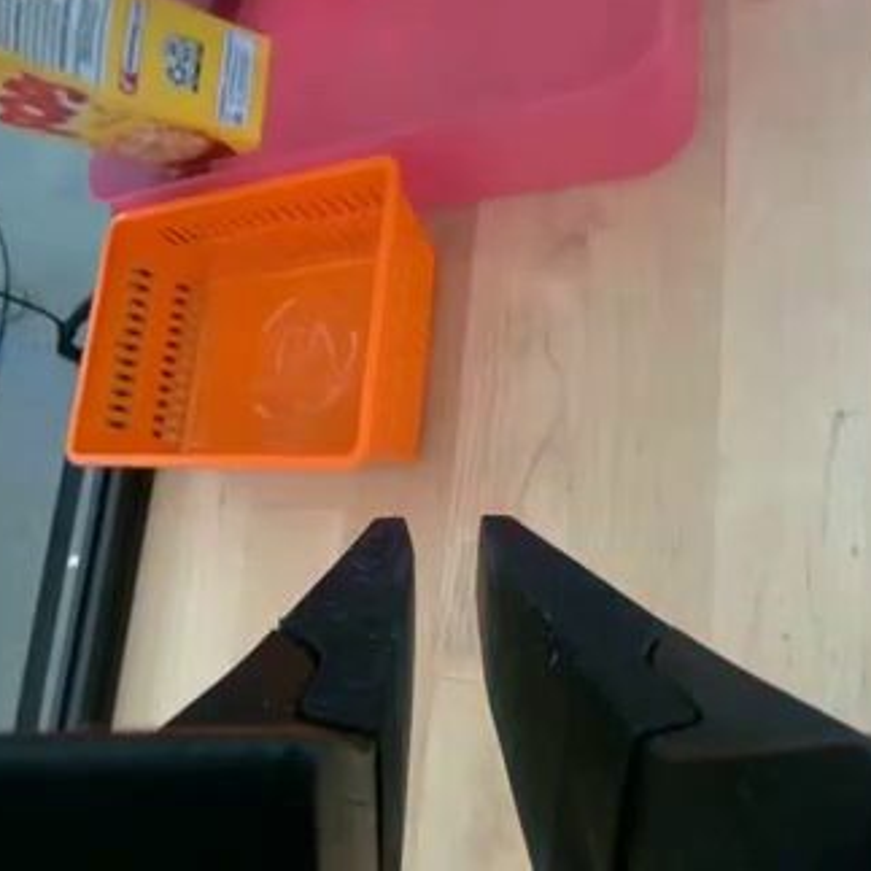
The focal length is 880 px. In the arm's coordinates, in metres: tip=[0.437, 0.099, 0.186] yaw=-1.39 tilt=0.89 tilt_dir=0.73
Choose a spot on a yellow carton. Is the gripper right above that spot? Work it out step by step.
Yellow carton: at (93, 63)
Going straight down, the gripper lands at: (738, 656)
Gap right in the picture ≈ -0.157 m
Gap up in the picture ≈ 0.197 m
Picture right, in the arm's axes = (cos(yaw), sin(yaw)) = (cos(-1.39), sin(-1.39)) = (0.180, -0.984)
Picture up, in the arm's axes = (-sin(yaw), cos(yaw)) = (0.984, 0.180)
Move = gap right · picture right + gap up · picture up = -0.157 · (0.180, -0.984) + 0.197 · (0.984, 0.180) = (0.166, 0.190) m
Goal = tip + move = (0.437, 0.099) + (0.166, 0.190) = (0.603, 0.289) m
Length of the move = √(0.166² + 0.190²) = 0.252 m
Lined up (within 0.02 m)? 0.252 ≥ 0.02, so no
